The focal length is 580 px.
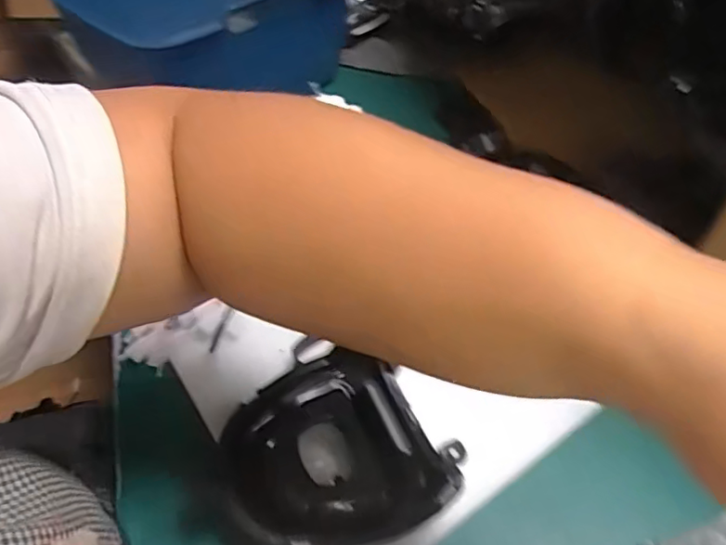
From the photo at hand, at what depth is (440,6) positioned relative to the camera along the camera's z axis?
2.388ft

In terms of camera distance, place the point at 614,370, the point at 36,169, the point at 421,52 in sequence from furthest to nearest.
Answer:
the point at 421,52 > the point at 36,169 > the point at 614,370

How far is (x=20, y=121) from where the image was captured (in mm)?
216

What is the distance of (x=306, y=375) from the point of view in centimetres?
40.6

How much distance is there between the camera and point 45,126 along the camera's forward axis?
0.219 meters

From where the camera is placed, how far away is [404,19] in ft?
2.498

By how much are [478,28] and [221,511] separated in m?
0.571

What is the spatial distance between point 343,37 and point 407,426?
1.832 ft

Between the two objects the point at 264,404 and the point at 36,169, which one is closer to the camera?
the point at 36,169

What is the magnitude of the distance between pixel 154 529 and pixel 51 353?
0.194m

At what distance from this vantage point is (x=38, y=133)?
21.6cm

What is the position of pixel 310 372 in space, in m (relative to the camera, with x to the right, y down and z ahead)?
(-0.037, 0.070, 0.407)

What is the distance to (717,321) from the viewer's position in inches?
5.30

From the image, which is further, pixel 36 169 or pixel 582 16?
pixel 582 16

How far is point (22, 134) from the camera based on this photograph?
211mm

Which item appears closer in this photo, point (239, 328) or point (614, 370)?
point (614, 370)

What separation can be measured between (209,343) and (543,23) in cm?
50.7

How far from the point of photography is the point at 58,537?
25.7cm

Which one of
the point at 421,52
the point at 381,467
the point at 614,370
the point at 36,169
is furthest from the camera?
the point at 421,52

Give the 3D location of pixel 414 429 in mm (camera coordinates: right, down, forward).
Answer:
(34, 102, 376)

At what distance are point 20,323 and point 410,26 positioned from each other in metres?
0.669

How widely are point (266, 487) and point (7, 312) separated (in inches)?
9.10

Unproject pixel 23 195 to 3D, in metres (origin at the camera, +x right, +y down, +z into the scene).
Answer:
(-0.119, -0.027, 0.203)
